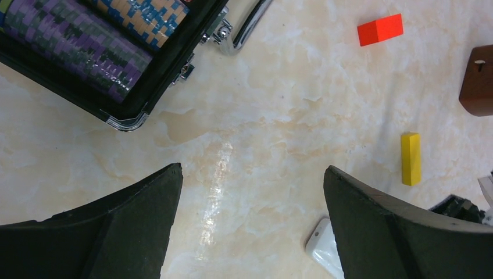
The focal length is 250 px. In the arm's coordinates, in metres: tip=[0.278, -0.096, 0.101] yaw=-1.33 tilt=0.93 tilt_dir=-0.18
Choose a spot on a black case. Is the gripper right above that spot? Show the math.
Black case: at (163, 75)
Where the gripper would land: (203, 156)
Error right in the picture: about -0.041 m
Error up in the picture: about 0.061 m
Picture right, in the arm's axes = (cos(yaw), sin(yaw)) = (cos(-1.33), sin(-1.33)) = (0.238, -0.971)
Picture up, in the arm's axes = (-sin(yaw), cos(yaw)) = (0.971, 0.238)
Move = error right * picture right + error up * picture up = -0.041 * (0.238, -0.971) + 0.061 * (0.971, 0.238) = (0.049, 0.054) m
Target = tip + move = (0.278, -0.096) + (0.049, 0.054) = (0.327, -0.042) m
Distance to move = sqrt(0.049^2 + 0.054^2) = 0.073 m
Lined up (within 0.02 m)? 0.073 >= 0.02, so no
